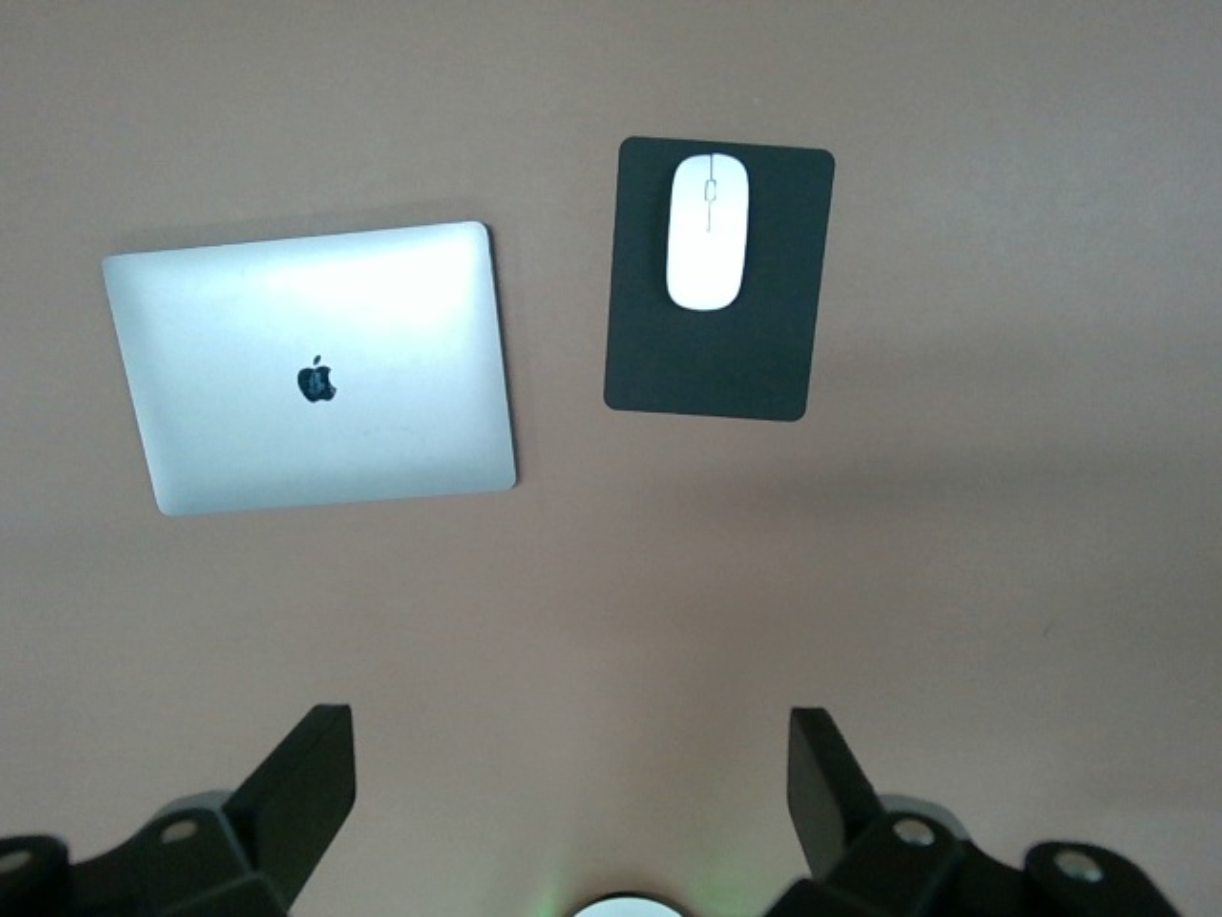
### To shift a digital zoom from framing the mouse to framing the silver laptop, which horizontal direction must the view pan in the image, left or right?
left

### If a pointer moved straight across the picture from left to right, would it pass the mouse before the silver laptop?
no

### If you moved each item into the custom-cut foam slot meant for the other, which would refuse to go in, the silver laptop or the mouse?
the silver laptop

### Along a one-metre shelf, which could you line up more of, end to end: the mouse or the silver laptop?
the mouse

